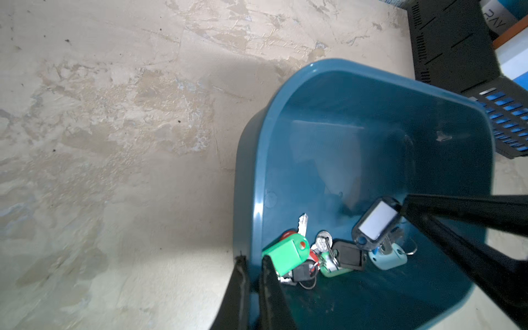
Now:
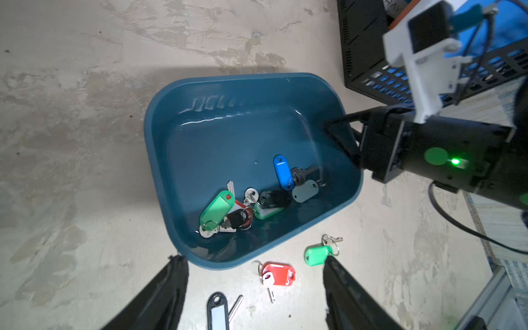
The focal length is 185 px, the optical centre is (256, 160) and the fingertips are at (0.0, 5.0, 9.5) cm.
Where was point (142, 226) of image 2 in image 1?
[174, 259]
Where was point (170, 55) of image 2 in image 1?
[228, 59]
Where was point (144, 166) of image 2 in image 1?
[186, 182]
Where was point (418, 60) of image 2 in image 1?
out of view
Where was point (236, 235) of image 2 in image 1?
[295, 291]
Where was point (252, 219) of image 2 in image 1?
[317, 274]
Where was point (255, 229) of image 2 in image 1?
[318, 290]
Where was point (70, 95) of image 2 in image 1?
[120, 92]
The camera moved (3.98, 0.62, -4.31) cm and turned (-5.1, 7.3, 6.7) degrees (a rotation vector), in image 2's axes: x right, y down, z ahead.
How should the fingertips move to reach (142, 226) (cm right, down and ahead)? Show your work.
In image 1: (174, 259)
Lens distortion: small
Corrected for the turn = (174, 259) rotated by (5.1, -7.3, -6.7) degrees = (160, 254)
Disparity in y = 254 - 226 = 28 px
Pixels from centre = 254 - 160 = 94 px
Depth = (focal length · move down - pixels from centre · move ahead) / disparity = (185 · 0.62 - 94 · (-4.31)) / 28 = (114.7 - (-405.14)) / 28 = 519.84 / 28 = 18.6 cm
Right of the camera ≈ -11.4 cm
Down from the camera ≈ 6.2 cm
From the fingertips = (right, down, depth) - fingertips = (-11.4, 6.2, 18.6) - (0.0, 5.0, 9.5) = (-11.4, 1.2, 9.1) cm
Is that point where the fingertips would close? no
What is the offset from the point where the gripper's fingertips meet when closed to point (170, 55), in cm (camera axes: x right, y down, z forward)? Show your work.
In image 1: (228, 59)
Lens distortion: small, but non-square pixels can throw off triangulation
Depth ≈ 23.9 cm
Right of the camera ≈ -11.1 cm
Down from the camera ≈ -12.7 cm
From the fingertips = (right, down, depth) - fingertips = (-11.1, -12.7, 23.9) - (0.0, 5.0, 9.5) = (-11.1, -17.7, 14.4) cm
Is that point where the fingertips would close? no
